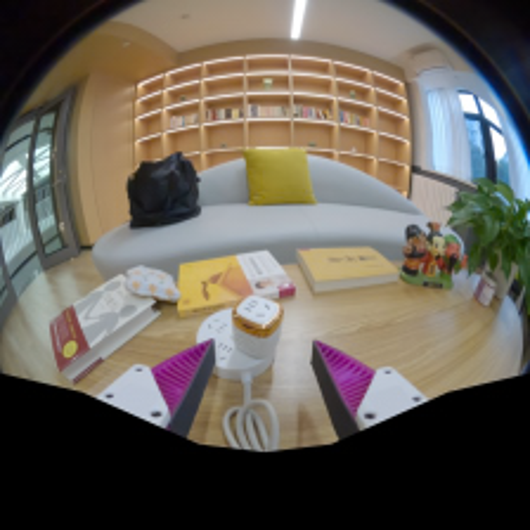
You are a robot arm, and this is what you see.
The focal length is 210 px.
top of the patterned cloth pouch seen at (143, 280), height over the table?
6.3 cm
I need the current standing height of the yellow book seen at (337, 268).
2.4 cm
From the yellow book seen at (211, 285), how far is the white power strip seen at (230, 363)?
17.4 cm
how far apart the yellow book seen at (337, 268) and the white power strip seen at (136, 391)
37.9 cm
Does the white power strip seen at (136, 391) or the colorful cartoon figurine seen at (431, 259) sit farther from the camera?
the colorful cartoon figurine
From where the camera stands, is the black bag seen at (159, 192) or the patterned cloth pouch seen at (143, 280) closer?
the patterned cloth pouch
